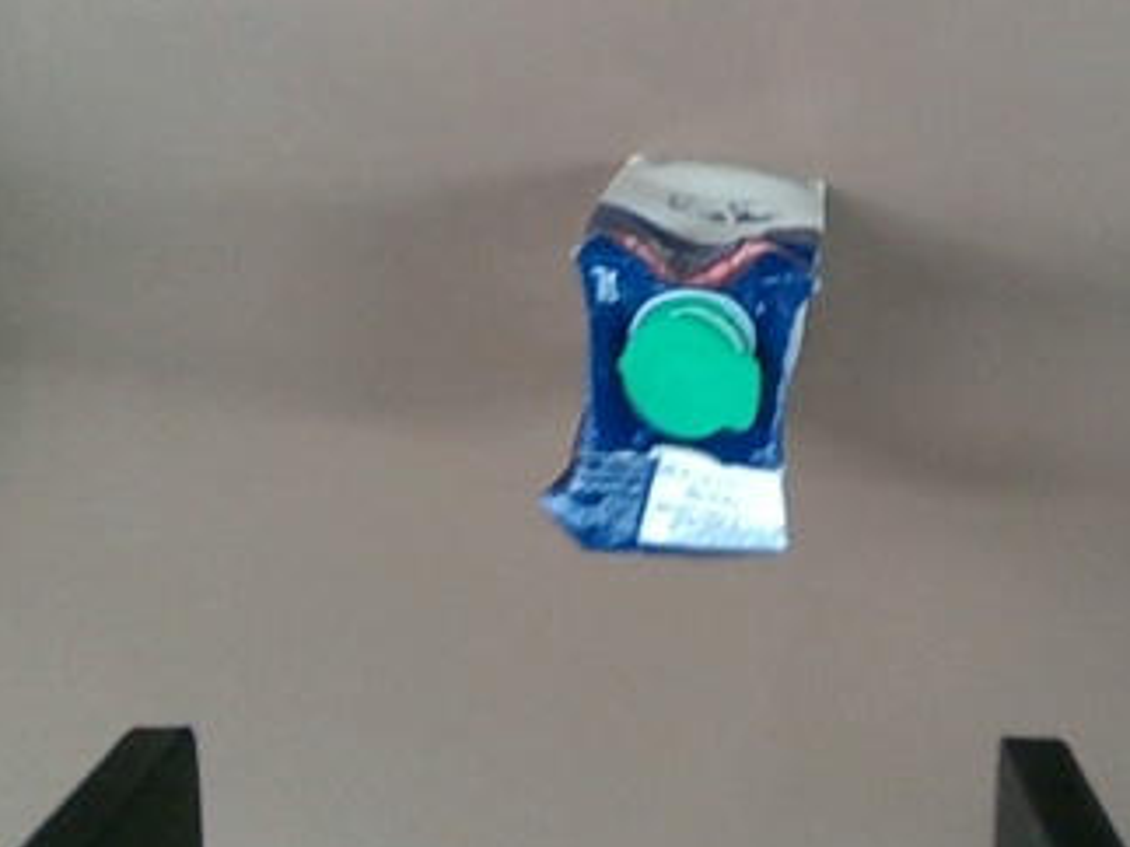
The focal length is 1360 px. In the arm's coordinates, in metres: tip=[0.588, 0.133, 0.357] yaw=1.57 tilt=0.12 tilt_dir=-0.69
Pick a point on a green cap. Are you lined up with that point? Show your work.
Green cap: pixel (687, 369)
Going straight down, the gripper lands at: (706, 365)
Gap right in the picture ≈ -0.005 m
Gap up in the picture ≈ -0.001 m
Picture right, in the arm's axes = (cos(yaw), sin(yaw)) = (cos(1.57), sin(1.57)) = (0.001, 1.000)
Picture up, in the arm's axes = (-sin(yaw), cos(yaw)) = (-1.000, 0.001)
Move = gap right × picture right + gap up × picture up = -0.005 × (0.001, 1.000) + (-0.001) × (-1.000, 0.001) = (0.001, -0.005) m
Goal = tip + move = (0.588, 0.133) + (0.001, -0.005) = (0.589, 0.128) m
Length of the move = √(0.001² + (-0.005)²) = 0.005 m
Lined up (within 0.02 m)? 0.005 < 0.02, so yes
